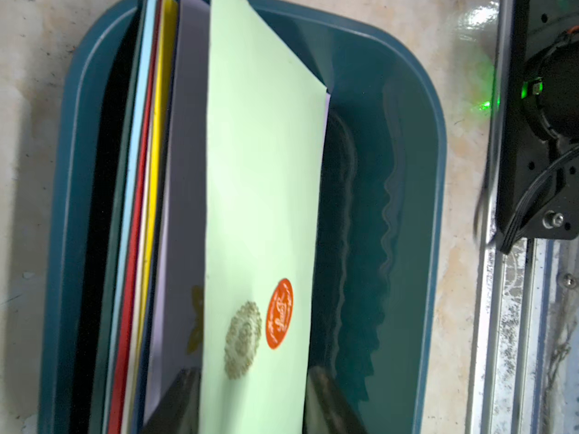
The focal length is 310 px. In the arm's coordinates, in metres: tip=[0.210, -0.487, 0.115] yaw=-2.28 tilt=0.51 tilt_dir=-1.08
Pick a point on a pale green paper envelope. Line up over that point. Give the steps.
Pale green paper envelope: at (261, 169)
Where the gripper would land: (226, 295)
Error right in the image ≈ 0.003 m
Error up in the image ≈ 0.063 m
Image right, in the arm's axes = (cos(yaw), sin(yaw)) = (cos(-2.28), sin(-2.28)) = (-0.651, -0.759)
Image up, in the arm's axes = (-sin(yaw), cos(yaw)) = (0.759, -0.651)
Move = error right × image right + error up × image up = 0.003 × (-0.651, -0.759) + 0.063 × (0.759, -0.651) = (0.046, -0.043) m
Goal = tip + move = (0.210, -0.487) + (0.046, -0.043) = (0.256, -0.530) m
Distance to move = √(0.046² + (-0.043)²) = 0.063 m
Already lined up (within 0.02 m)? 0.063 ≥ 0.02, so no
